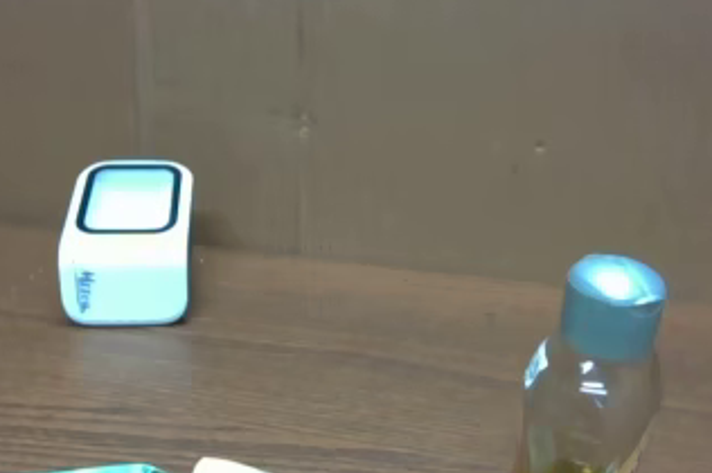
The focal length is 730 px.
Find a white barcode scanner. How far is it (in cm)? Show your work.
Pixel: (122, 257)
Opposite edges: (59, 243), (188, 243)
Size in the image = 188 − 59 = 129 px
True size ≈ 8.9 cm
Distance = focal length × true size ÷ size in the image = 730 × 8.9 ÷ 129 = 50.4 cm
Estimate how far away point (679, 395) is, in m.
0.46
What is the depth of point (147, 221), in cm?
52.5
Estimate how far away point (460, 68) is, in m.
0.55
